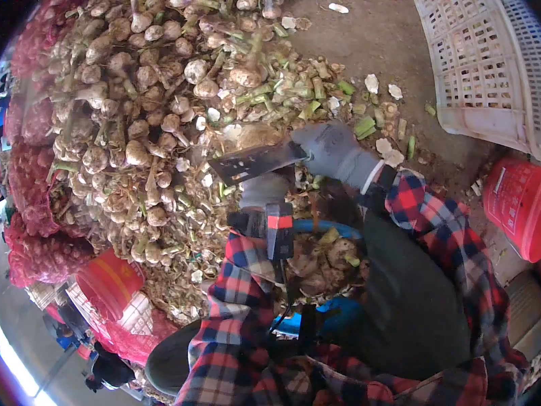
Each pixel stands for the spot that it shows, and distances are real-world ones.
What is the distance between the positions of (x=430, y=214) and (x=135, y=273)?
928mm

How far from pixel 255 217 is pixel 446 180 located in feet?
1.588

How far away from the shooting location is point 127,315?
0.677 metres

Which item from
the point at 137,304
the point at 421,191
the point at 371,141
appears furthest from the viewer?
the point at 137,304

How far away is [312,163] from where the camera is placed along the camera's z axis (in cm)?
28.3

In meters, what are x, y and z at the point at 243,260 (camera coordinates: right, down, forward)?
(-0.035, 0.072, 0.255)

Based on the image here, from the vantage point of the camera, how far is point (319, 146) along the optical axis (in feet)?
0.834

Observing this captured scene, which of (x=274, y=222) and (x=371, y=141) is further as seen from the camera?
(x=371, y=141)

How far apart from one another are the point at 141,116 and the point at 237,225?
0.368m

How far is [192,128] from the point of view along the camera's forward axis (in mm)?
465

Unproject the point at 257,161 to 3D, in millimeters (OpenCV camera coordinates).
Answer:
(-16, -52, 259)

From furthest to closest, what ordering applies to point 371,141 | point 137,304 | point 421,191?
point 137,304
point 371,141
point 421,191

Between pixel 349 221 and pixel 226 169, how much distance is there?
33.9 centimetres

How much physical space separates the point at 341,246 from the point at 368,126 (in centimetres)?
25.4

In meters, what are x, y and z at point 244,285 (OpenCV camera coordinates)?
(-0.034, 0.107, 0.254)

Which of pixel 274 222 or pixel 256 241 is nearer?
pixel 274 222

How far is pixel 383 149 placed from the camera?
0.390 metres

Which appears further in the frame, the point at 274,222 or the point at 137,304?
the point at 137,304

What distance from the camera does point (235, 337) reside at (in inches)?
7.95

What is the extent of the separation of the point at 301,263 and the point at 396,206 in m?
0.178

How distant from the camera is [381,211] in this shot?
27.8cm

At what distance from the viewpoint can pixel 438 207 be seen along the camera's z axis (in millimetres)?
202

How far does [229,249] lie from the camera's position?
27.3 centimetres
